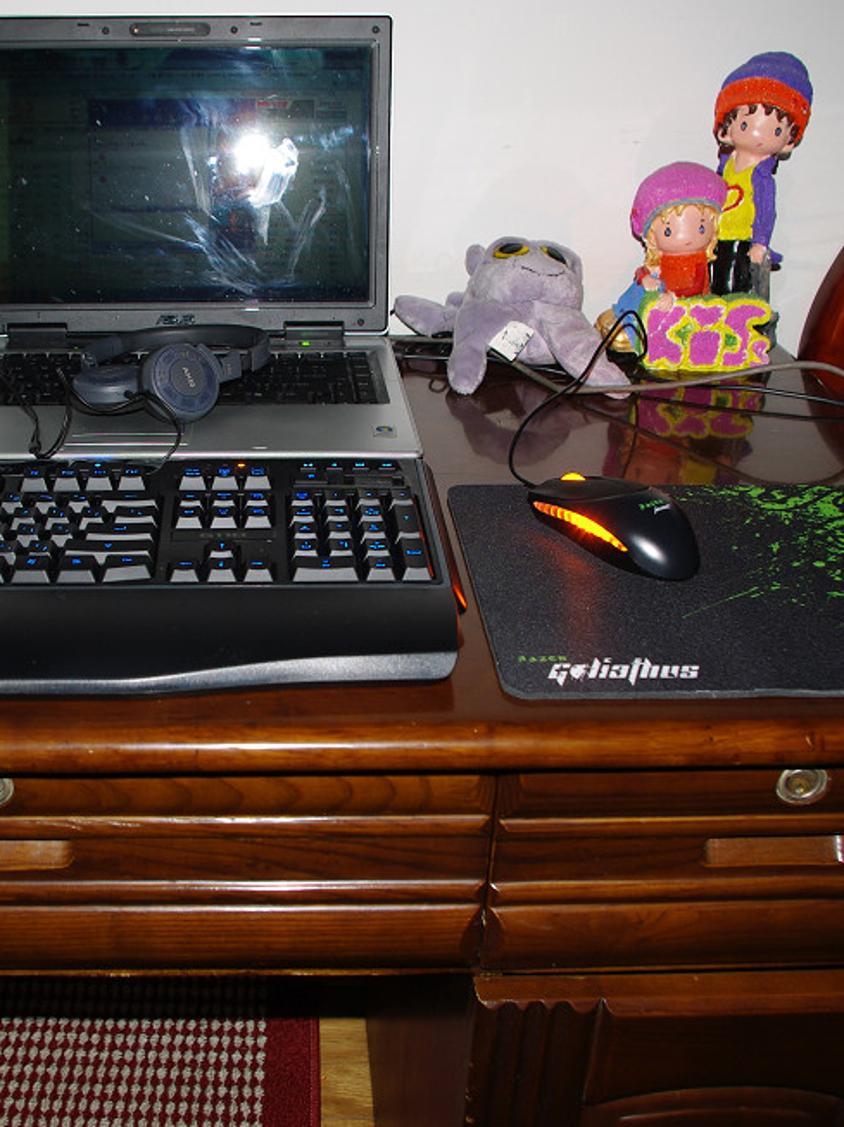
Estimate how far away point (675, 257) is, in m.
1.014
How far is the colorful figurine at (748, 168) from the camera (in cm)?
103.3
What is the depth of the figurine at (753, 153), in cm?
103.3
